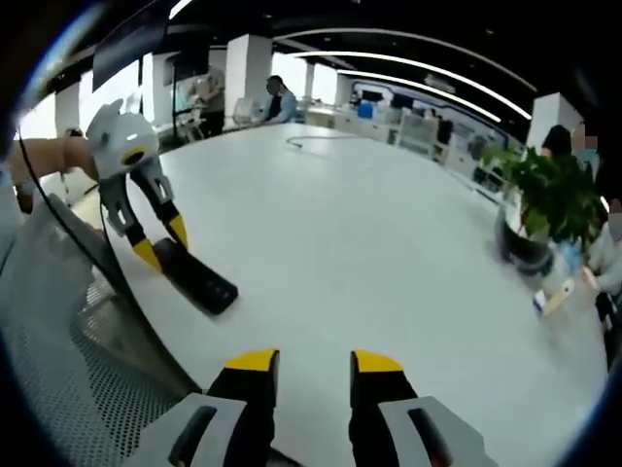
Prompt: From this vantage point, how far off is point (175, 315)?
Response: From the viewpoint of this photo, point (175, 315) is 168mm away.

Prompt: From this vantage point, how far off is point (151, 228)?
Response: From the viewpoint of this photo, point (151, 228) is 262mm away.

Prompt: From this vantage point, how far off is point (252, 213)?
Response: From the viewpoint of this photo, point (252, 213) is 310mm away.

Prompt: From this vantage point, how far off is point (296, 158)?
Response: From the viewpoint of this photo, point (296, 158) is 542mm away.

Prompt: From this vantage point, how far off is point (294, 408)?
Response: From the viewpoint of this photo, point (294, 408) is 125mm away.

